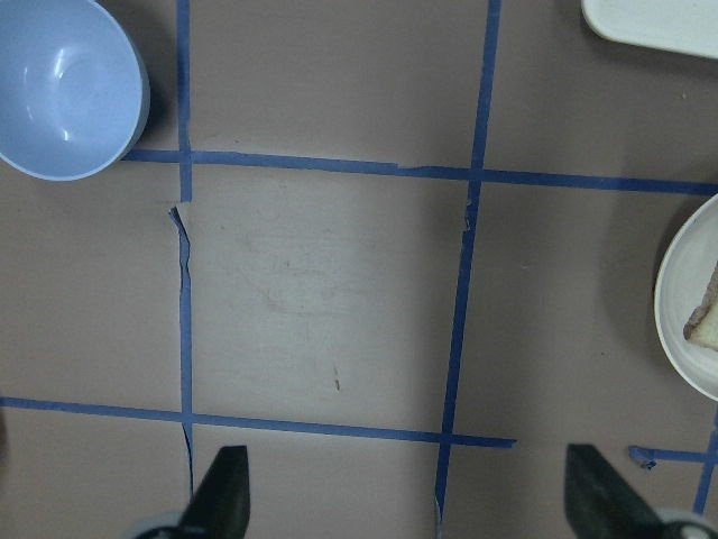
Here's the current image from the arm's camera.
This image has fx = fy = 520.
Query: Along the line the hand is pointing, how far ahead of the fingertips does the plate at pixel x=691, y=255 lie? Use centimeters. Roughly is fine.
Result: That'd be 27 centimeters.
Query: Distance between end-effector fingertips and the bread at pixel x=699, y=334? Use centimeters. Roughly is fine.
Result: That's about 37 centimeters.
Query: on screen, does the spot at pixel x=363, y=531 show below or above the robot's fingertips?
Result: In the image, the spot at pixel x=363, y=531 is below the robot's fingertips.
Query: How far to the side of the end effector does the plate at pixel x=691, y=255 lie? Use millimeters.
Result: That's 255 millimeters to the right.
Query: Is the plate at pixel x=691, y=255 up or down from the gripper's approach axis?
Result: It's up in the gripper's frame.
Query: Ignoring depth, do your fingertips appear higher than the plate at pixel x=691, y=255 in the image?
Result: No.
